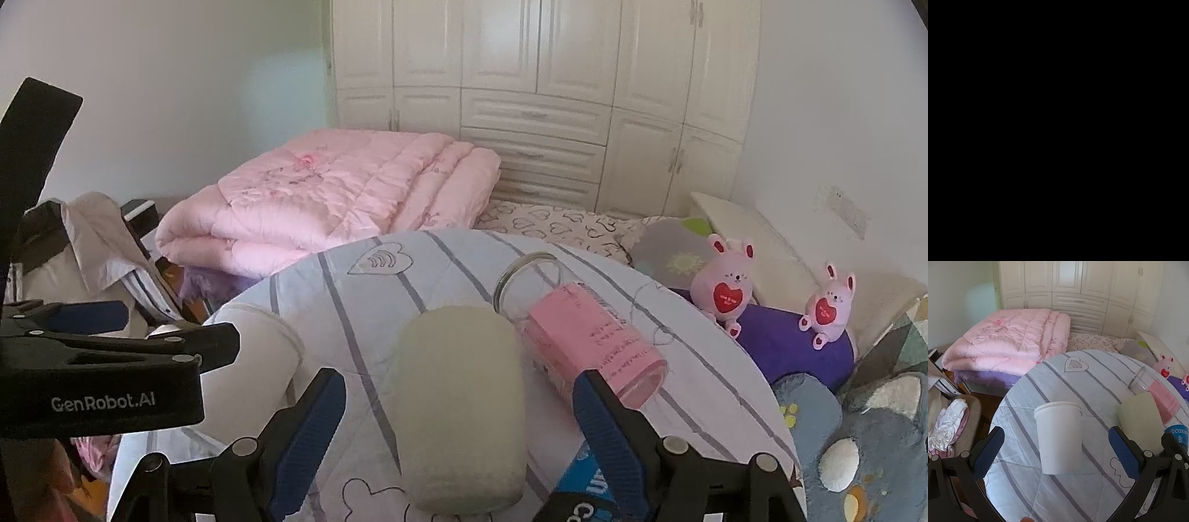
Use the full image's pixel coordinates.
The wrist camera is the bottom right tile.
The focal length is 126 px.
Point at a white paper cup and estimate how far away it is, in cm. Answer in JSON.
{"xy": [1060, 438], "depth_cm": 14.3}
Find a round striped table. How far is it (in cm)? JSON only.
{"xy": [1089, 383], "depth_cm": 27.4}
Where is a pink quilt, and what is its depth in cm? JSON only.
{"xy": [1009, 340], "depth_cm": 69.9}
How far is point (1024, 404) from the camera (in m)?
0.236
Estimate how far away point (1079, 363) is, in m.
0.317
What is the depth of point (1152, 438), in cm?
13.8
